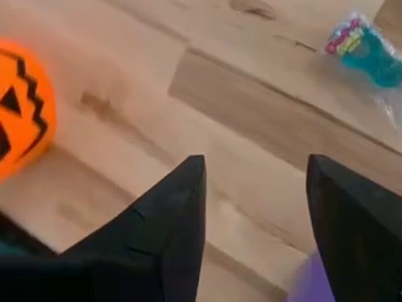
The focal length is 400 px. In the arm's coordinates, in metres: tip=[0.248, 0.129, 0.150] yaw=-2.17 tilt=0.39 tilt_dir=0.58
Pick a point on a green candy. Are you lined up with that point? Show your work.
Green candy: at (371, 54)
Spot straight below the gripper: (332, 82)
Gap right in the image ≈ 0.022 m
Gap up in the image ≈ 0.019 m
Image right, in the arm's axes = (cos(yaw), sin(yaw)) = (cos(-2.17), sin(-2.17)) = (-0.564, -0.826)
Image up, in the arm's axes = (-sin(yaw), cos(yaw)) = (0.826, -0.564)
Move = gap right × image right + gap up × image up = 0.022 × (-0.564, -0.826) + 0.019 × (0.826, -0.564) = (0.003, -0.029) m
Target = tip + move = (0.248, 0.129) + (0.003, -0.029) = (0.251, 0.100) m
Length of the move = √(0.003² + (-0.029)²) = 0.029 m
Lined up (within 0.02 m)? 0.029 ≥ 0.02, so no
